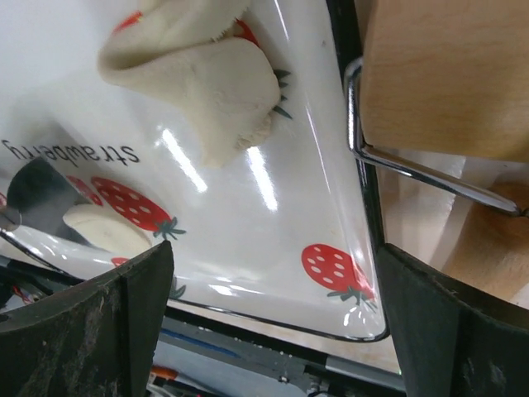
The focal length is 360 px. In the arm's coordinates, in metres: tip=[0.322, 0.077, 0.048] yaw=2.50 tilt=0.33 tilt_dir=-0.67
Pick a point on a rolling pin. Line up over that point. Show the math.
Rolling pin: pixel (509, 246)
Where the gripper would land: (297, 197)
Offset right in the picture: about 0.076 m
Offset up in the picture: about 0.035 m, after correcting for the viewing angle (in raw pixels, the point is below the landing spot)
Picture right, in the arm's axes = (cos(yaw), sin(yaw)) = (cos(2.50), sin(2.50)) = (-0.801, 0.598)
Picture up, in the arm's axes = (-sin(yaw), cos(yaw)) = (-0.598, -0.801)
Move = offset right * picture right + offset up * picture up = 0.076 * (-0.801, 0.598) + 0.035 * (-0.598, -0.801) = (-0.082, 0.017) m
New position = tip + move = (0.322, 0.077) + (-0.082, 0.017) = (0.240, 0.094) m
Distance to move = sqrt((-0.082)^2 + 0.017^2) = 0.084 m
Lined up to begin with (within 0.02 m)? 0.084 >= 0.02, so no
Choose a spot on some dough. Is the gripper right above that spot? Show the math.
Dough: pixel (100, 225)
Where the gripper would land: (297, 197)
Offset right in the picture: about -0.141 m
Offset up in the picture: about -0.077 m
Picture right, in the arm's axes = (cos(yaw), sin(yaw)) = (cos(2.50), sin(2.50)) = (-0.801, 0.598)
Picture up, in the arm's axes = (-sin(yaw), cos(yaw)) = (-0.598, -0.801)
Move = offset right * picture right + offset up * picture up = -0.141 * (-0.801, 0.598) + (-0.077) * (-0.598, -0.801) = (0.159, -0.023) m
New position = tip + move = (0.322, 0.077) + (0.159, -0.023) = (0.481, 0.054) m
Distance to move = sqrt(0.159^2 + (-0.023)^2) = 0.161 m
Lined up (within 0.02 m)? 0.161 >= 0.02, so no
